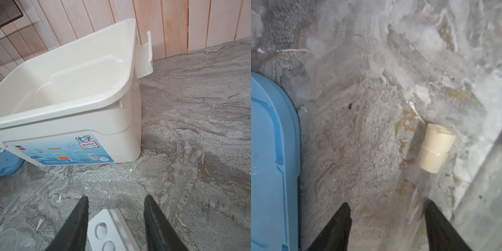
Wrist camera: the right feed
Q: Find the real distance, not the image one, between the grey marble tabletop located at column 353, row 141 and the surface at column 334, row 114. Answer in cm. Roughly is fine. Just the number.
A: 2
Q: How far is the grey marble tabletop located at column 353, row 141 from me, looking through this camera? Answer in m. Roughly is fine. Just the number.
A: 0.10
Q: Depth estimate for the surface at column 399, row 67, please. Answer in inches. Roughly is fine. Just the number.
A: 3
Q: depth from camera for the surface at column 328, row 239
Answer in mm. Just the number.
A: 65
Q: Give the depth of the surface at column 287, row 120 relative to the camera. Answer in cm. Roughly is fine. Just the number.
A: 10
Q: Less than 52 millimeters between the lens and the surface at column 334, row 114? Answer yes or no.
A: No.
